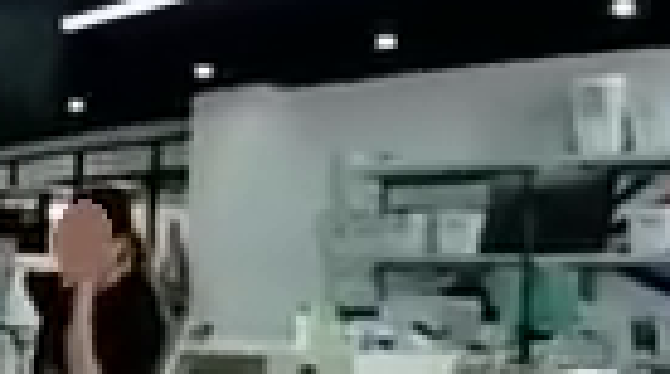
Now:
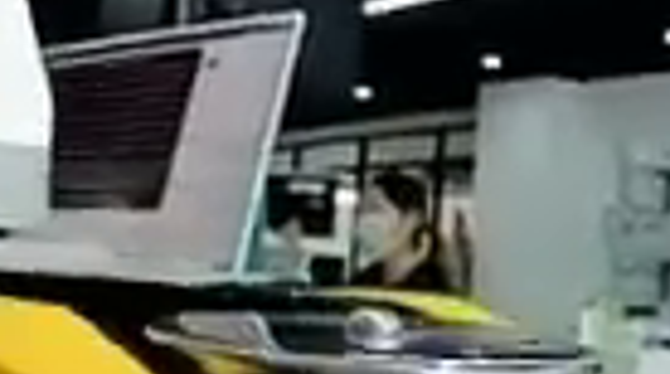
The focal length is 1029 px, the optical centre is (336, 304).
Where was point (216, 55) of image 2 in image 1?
out of view
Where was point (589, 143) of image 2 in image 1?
[304, 149]
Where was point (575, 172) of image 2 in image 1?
[290, 178]
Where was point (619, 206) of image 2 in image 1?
[333, 211]
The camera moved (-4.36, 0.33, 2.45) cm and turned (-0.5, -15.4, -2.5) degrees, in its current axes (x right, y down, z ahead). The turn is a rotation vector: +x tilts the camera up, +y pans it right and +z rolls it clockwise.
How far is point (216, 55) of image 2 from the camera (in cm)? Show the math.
Same point in image 1: out of view, so can't triangulate
Depth by eye ≈ 86.9 cm
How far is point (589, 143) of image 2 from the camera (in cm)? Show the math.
Same point in image 1: (304, 149)
Lens distortion: too large to triangulate
Depth by eye ≈ 572.3 cm
